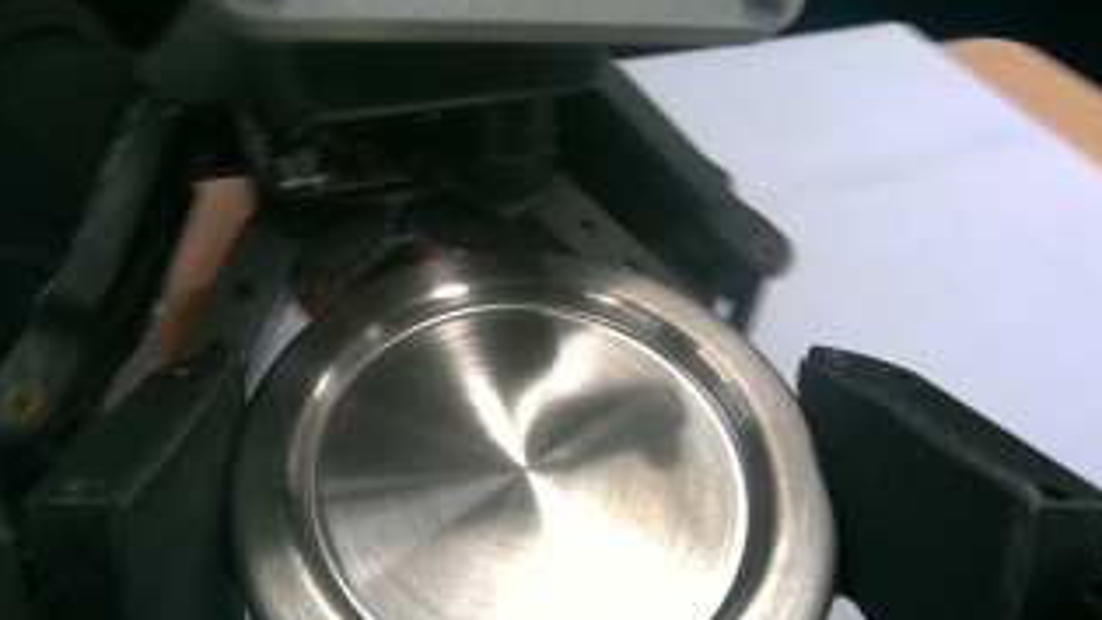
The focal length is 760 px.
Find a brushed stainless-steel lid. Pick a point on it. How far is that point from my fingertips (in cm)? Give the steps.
Where the fingertips would meet: at (513, 394), depth ≈ 11.2 cm
Brushed stainless-steel lid: at (533, 551), depth ≈ 7.6 cm
Ahead = object depth - fingertip depth = 7.6 - 11.2 = -3.6 cm
Right of the fingertips ≈ -0.1 cm
Down from the fingertips ≈ 1.4 cm
Total distance = sqrt(ahead^2 + right^2 + down^2) = sqrt((-3.6)^2 + (-0.1)^2 + 1.4^2) = 3.9 cm
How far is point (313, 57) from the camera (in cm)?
8.5
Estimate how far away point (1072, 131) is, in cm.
46.0
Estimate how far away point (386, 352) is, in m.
0.09
